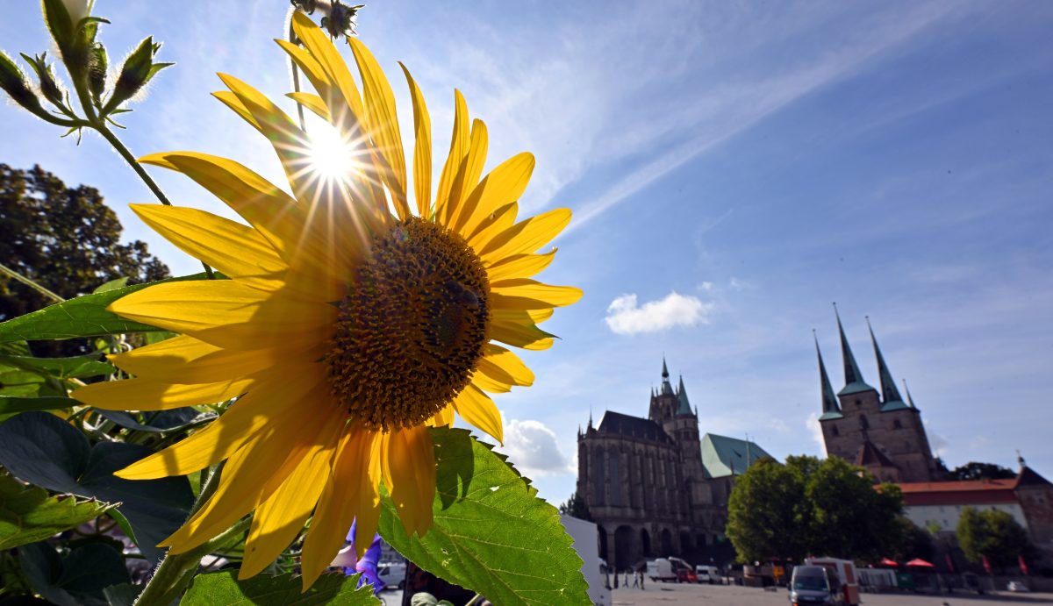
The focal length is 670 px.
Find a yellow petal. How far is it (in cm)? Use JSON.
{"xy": [226, 314], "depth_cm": 27.9}
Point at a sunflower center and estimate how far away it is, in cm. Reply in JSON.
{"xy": [409, 327], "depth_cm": 28.8}
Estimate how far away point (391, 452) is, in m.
0.29
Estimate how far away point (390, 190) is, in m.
0.29
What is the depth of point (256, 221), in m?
0.28
